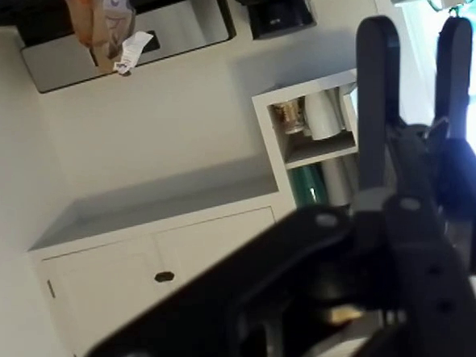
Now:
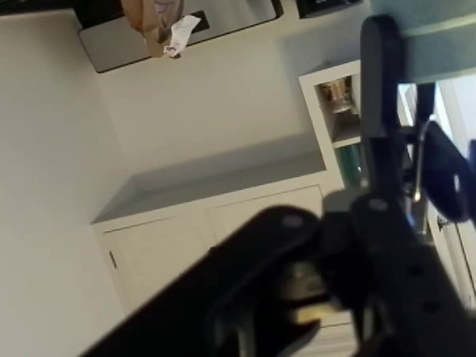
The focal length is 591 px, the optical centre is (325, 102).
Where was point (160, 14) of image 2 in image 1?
[111, 30]
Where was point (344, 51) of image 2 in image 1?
[296, 74]
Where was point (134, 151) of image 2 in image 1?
[76, 175]
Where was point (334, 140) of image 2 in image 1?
[286, 162]
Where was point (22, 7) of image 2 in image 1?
out of view
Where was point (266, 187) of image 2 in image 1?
[215, 210]
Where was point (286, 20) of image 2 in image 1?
[239, 41]
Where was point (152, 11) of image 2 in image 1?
[103, 26]
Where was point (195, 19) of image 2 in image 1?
[147, 36]
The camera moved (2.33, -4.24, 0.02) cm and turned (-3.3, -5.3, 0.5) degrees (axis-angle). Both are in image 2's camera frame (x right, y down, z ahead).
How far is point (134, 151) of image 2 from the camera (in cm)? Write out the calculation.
Match in image 1: (76, 175)
Lens distortion: small
With the camera's turn undone = (76, 175) rotated by (3.3, 5.3, -0.5) degrees = (140, 141)
Parallax in y = 141 − 151 = -10 px
Pixels from centre = 141 − 102 = 39 px
Depth = (focal length × move down − pixels from centre × move ahead) / parallax = (591 × (-4.24) − 39 × 0.02) / (-10) = (-2505.84 − 0.78) / (-10) = -2506.62 / (-10) = 250.7 cm
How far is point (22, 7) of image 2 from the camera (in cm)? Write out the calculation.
Match in image 1: out of view, so can't triangulate
Estimated depth ≈ 196.3 cm
